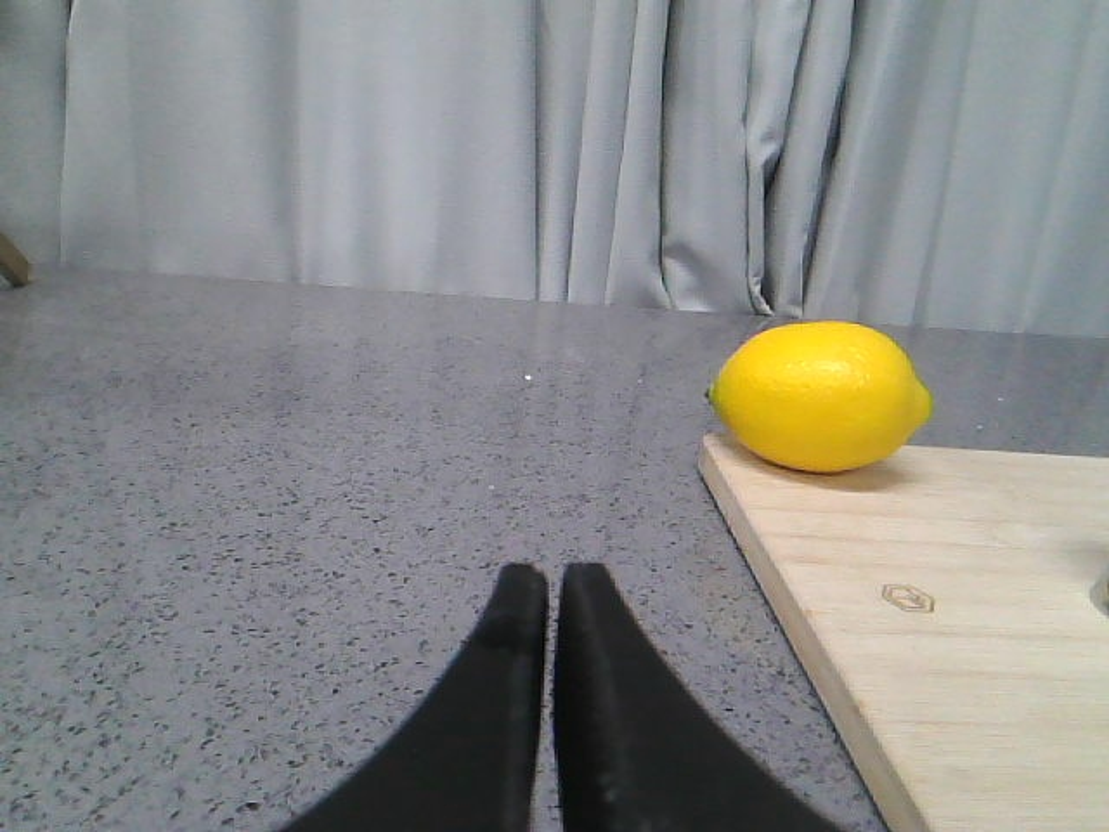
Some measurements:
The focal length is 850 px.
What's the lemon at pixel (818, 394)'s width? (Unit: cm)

I'd estimate 7.2 centimetres.

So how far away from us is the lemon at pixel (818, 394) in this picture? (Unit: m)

0.350 metres or so.

